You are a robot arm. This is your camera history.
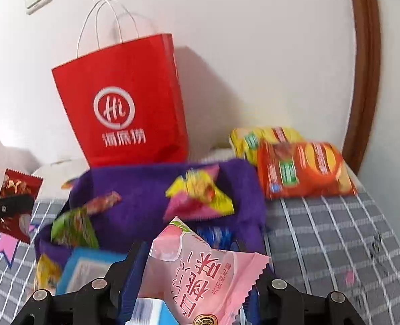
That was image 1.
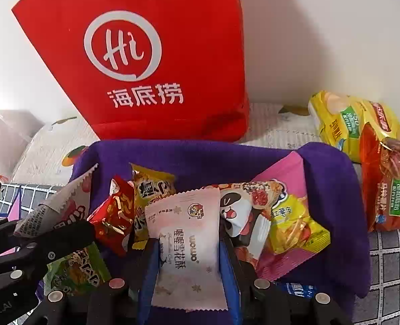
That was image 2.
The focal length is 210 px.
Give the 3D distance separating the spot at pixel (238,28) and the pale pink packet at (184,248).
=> 18.2 cm
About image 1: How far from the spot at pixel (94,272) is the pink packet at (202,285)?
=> 17.4 cm
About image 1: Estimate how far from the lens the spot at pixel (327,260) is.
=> 22.8 cm
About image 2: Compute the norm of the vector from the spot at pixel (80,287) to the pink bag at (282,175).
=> 22.1 cm
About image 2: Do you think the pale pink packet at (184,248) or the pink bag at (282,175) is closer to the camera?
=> The pale pink packet
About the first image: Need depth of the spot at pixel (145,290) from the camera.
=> 9.1 cm
